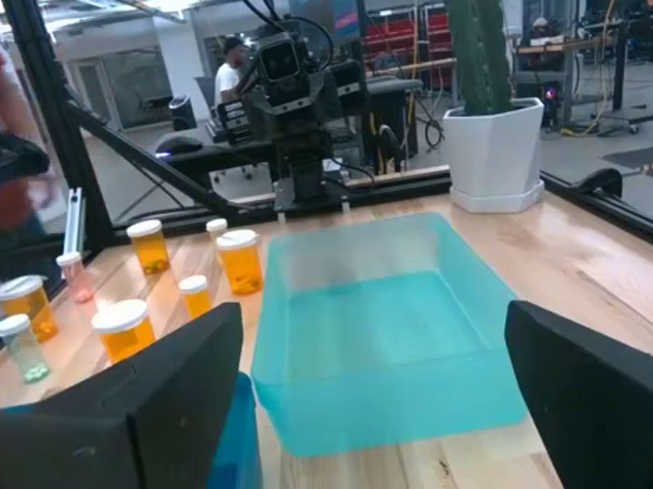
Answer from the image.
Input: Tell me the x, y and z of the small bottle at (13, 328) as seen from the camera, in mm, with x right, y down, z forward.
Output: (-285, 77, 414)
